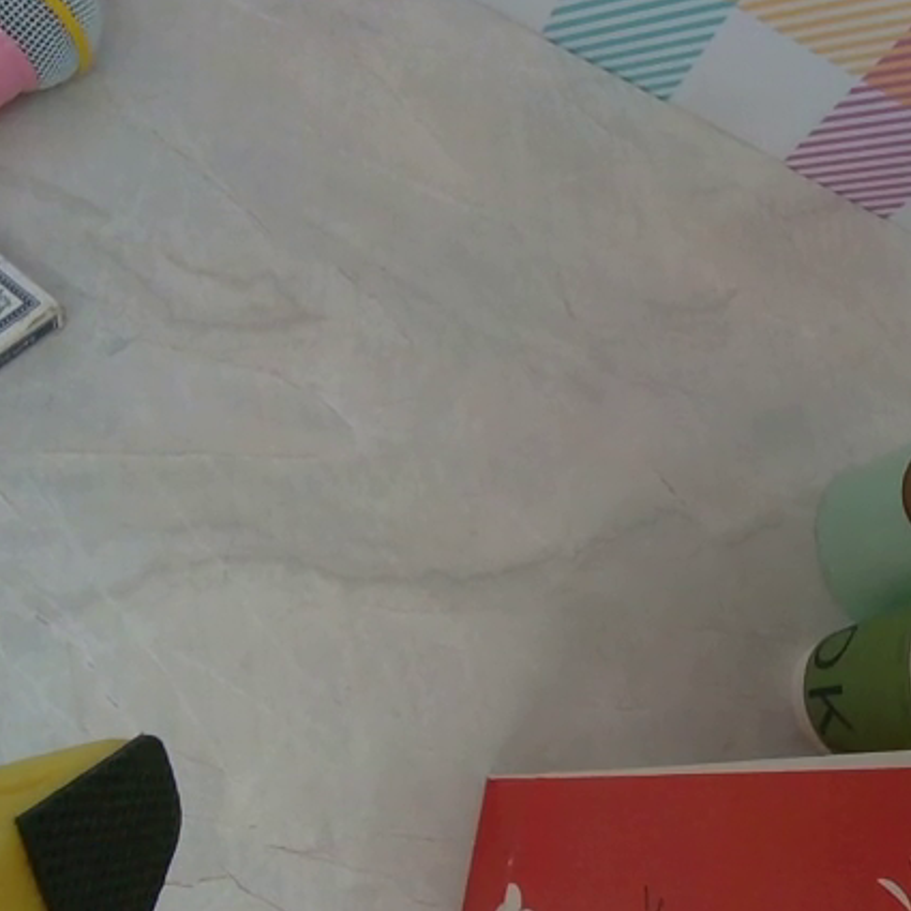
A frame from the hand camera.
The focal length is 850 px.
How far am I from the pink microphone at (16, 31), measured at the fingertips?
approx 38.6 cm
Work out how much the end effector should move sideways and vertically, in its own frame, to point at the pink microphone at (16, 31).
left 22.3 cm, then up 8.3 cm
